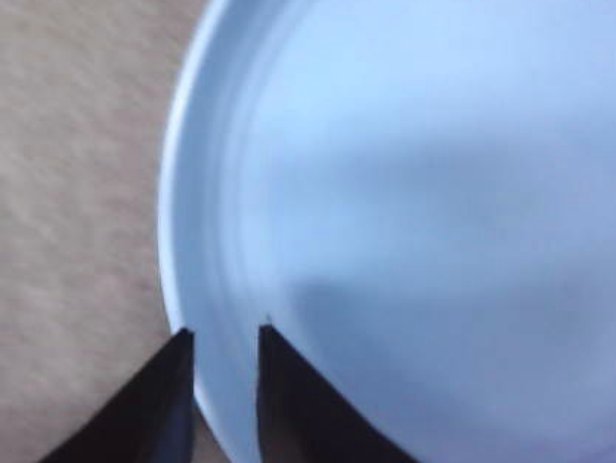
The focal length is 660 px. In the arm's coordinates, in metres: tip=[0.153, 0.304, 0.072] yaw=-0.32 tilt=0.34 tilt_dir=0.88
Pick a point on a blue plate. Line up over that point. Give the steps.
Blue plate: pixel (424, 170)
Spot straight below the gripper: (211, 312)
Offset right in the image ~ 0.056 m
Offset up in the image ~ 0.032 m
Image right, in the arm's axes = (cos(yaw), sin(yaw)) = (cos(-0.32), sin(-0.32)) = (0.949, -0.315)
Image up, in the arm's axes = (-sin(yaw), cos(yaw)) = (0.315, 0.949)
Move = offset right * image right + offset up * image up = 0.056 * (0.949, -0.315) + 0.032 * (0.315, 0.949) = (0.063, 0.013) m
New position = tip + move = (0.153, 0.304) + (0.063, 0.013) = (0.216, 0.317) m
Length of the move = sqrt(0.063**2 + 0.013**2) = 0.064 m
Lined up before the move (within 0.02 m)? 0.064 >= 0.02, so no
